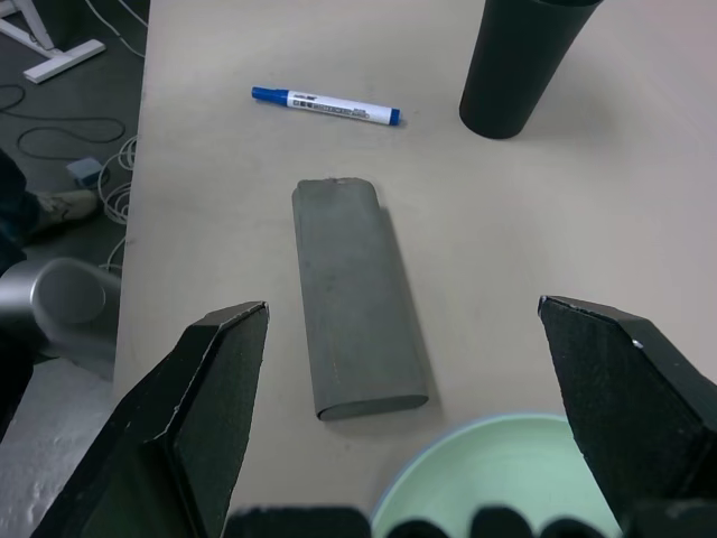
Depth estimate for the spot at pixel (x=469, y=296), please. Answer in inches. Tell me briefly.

The spot at pixel (x=469, y=296) sits 10.3in from the camera.

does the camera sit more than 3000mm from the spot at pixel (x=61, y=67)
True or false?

False

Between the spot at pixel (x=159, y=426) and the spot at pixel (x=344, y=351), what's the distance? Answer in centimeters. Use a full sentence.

Taking depth into account, the spot at pixel (x=159, y=426) and the spot at pixel (x=344, y=351) are 17.1cm apart.

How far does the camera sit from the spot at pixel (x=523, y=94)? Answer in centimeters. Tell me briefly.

The depth of the spot at pixel (x=523, y=94) is 31.0cm.

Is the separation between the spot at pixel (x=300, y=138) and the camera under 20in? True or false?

True

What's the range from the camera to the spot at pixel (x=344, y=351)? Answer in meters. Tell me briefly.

The depth of the spot at pixel (x=344, y=351) is 0.228m.

